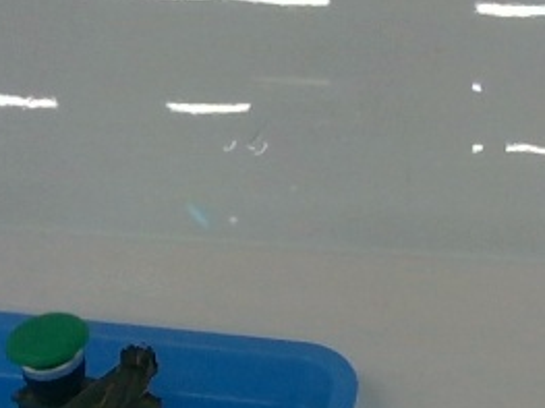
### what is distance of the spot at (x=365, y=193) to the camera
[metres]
Roughly 0.633 m.

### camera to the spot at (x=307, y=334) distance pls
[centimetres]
Around 54.1 cm.

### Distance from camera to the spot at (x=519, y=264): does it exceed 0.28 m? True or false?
True.

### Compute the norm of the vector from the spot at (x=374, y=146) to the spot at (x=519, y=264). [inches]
They're about 5.6 in apart.

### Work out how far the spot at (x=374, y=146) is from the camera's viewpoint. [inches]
24.7 in, roughly.

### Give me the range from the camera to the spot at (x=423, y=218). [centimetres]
That's 62.6 cm.

